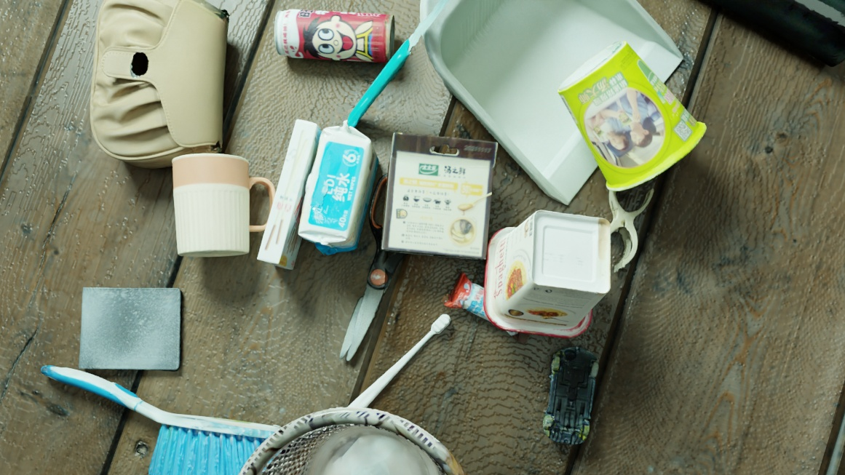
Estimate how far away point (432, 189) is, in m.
0.699
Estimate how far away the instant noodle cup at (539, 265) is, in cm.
67.7
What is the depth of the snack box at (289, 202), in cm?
74.0
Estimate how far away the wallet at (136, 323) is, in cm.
78.1
